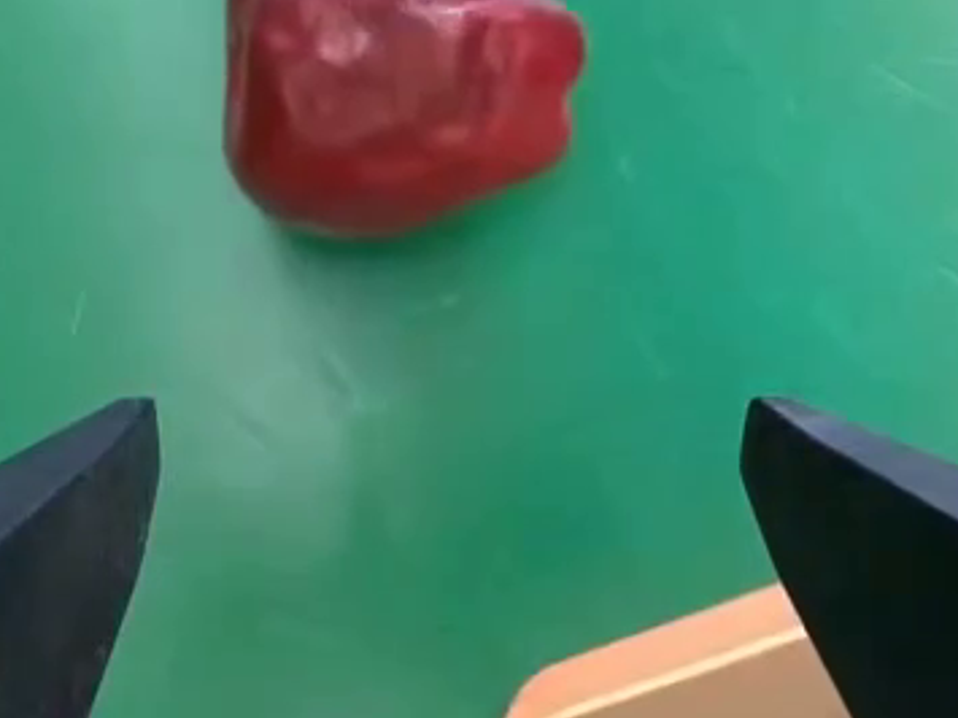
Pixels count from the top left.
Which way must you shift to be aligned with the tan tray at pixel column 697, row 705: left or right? right
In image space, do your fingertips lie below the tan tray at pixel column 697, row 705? no
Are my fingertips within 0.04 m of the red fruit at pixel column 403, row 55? no
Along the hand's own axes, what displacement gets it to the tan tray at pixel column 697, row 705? 0.064 m to the right, 0.114 m down and 0.073 m forward
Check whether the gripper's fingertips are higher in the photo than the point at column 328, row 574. yes
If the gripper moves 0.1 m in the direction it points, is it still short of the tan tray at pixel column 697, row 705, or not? no
